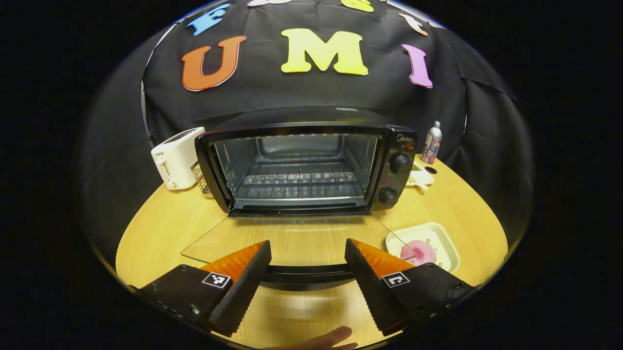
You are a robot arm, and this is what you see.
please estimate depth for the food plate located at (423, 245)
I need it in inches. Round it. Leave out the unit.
8
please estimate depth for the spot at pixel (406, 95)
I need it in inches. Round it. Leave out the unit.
18
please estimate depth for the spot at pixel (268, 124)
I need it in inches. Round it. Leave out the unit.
7
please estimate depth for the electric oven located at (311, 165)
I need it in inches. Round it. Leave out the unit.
15
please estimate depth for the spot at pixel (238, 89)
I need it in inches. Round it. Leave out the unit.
17
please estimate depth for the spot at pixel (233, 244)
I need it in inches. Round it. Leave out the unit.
9
